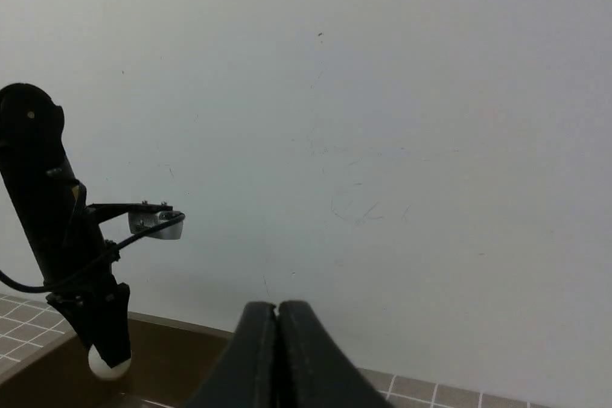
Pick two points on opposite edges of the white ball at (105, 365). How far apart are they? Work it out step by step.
Physical span ≈ 3.7 cm
Endpoints: (88, 359), (126, 372)
Span in pixels = √((126 − 88)² + (372 − 359)²) = 40 px
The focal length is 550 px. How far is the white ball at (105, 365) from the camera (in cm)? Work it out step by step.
Depth = focal length × physical span ÷ span in pixels = 550 × 3.7 ÷ 40 = 50.9 cm
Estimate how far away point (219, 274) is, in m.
0.720
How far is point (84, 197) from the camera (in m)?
0.482
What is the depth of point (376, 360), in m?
0.658
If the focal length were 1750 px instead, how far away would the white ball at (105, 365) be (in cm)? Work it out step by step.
Depth = focal length × physical span ÷ span in pixels = 1750 × 3.7 ÷ 40 = 161.9 cm
